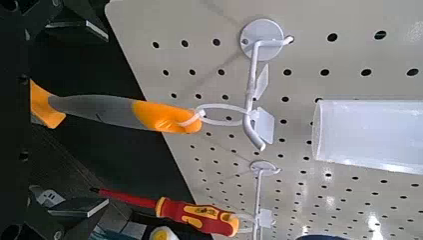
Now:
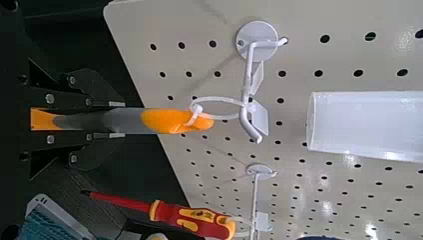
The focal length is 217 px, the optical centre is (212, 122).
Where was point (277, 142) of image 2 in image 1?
[281, 140]
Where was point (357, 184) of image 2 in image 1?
[362, 181]
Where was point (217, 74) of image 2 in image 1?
[221, 72]
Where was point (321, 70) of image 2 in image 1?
[328, 69]
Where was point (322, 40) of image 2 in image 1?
[330, 39]
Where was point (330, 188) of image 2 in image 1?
[334, 185]
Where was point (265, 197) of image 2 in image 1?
[269, 192]
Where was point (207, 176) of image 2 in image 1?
[210, 171]
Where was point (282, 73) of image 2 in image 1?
[288, 72]
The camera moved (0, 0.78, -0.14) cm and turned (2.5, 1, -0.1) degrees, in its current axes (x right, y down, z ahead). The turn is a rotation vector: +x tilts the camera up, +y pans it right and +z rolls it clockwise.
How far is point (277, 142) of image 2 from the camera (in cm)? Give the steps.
In image 1: (281, 140)
Lens distortion: small
Corrected for the turn = (281, 140) rotated by (-2.5, -1, 0.1) degrees = (277, 150)
Disparity in y = 150 - 142 = 8 px, too small to triangulate
Depth by eye ≈ 24.4 cm
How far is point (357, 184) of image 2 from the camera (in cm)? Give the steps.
In image 1: (362, 181)
Lens distortion: small
Corrected for the turn = (362, 181) rotated by (-2.5, -1, 0.1) degrees = (358, 191)
Disparity in y = 191 - 184 = 7 px, too small to triangulate
Depth by eye ≈ 25.9 cm
